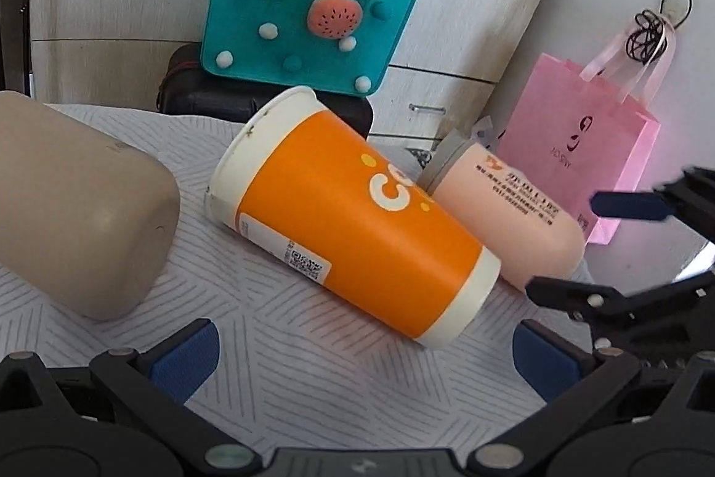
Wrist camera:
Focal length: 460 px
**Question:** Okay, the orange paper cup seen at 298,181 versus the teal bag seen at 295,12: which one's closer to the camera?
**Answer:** The orange paper cup

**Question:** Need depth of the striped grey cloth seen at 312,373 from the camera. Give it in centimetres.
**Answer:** 20.5 centimetres

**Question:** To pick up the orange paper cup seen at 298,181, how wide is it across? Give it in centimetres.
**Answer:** 6.7 centimetres

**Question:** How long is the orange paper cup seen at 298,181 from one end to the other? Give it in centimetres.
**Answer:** 13.7 centimetres

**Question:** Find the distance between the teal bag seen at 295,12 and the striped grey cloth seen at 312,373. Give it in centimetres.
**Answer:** 53.7 centimetres

